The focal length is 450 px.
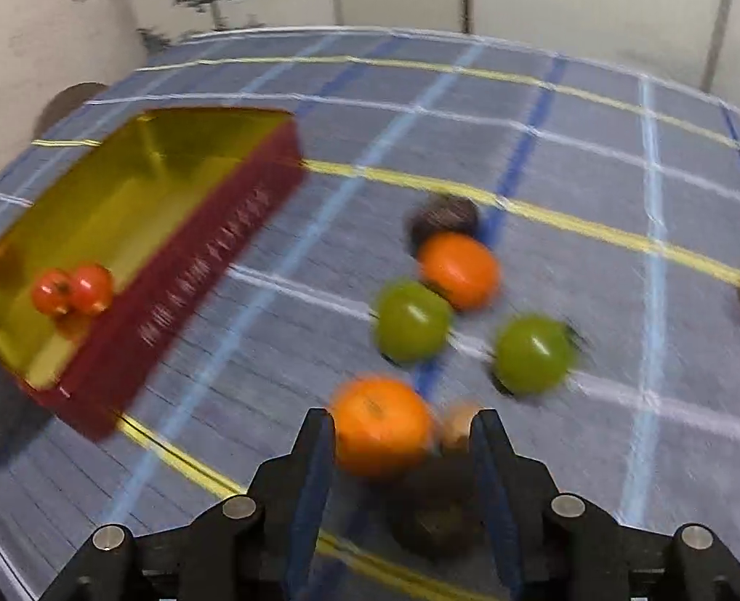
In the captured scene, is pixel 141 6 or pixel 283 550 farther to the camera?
pixel 141 6

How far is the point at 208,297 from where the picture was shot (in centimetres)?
24.6

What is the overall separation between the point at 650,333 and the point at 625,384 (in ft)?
0.120

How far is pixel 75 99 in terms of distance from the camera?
1.334 metres

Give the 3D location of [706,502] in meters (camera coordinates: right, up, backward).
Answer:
(0.144, -0.088, -0.137)

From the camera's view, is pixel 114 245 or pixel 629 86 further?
pixel 629 86

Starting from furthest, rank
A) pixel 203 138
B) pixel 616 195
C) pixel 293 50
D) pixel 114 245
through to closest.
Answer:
pixel 293 50, pixel 203 138, pixel 114 245, pixel 616 195

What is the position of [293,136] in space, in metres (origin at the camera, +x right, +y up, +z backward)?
(-0.052, 0.109, -0.280)

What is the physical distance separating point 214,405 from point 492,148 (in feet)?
0.852

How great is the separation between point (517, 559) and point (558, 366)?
4.48 inches

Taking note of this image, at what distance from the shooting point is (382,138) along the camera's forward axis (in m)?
0.337

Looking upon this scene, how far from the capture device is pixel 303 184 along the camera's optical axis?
0.307 metres

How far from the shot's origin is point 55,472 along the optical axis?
7.14 inches

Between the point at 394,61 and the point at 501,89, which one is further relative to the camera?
the point at 394,61

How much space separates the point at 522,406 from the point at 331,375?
0.088m

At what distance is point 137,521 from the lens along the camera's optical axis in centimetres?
16.5

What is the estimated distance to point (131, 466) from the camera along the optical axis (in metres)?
0.183

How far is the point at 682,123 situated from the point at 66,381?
520mm

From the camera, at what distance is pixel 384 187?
29.5 cm

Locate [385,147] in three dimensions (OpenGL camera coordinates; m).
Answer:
(0.011, 0.118, -0.329)

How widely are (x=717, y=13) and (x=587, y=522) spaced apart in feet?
2.918

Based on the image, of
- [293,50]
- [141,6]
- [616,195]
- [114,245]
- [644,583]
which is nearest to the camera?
[644,583]

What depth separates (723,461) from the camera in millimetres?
147
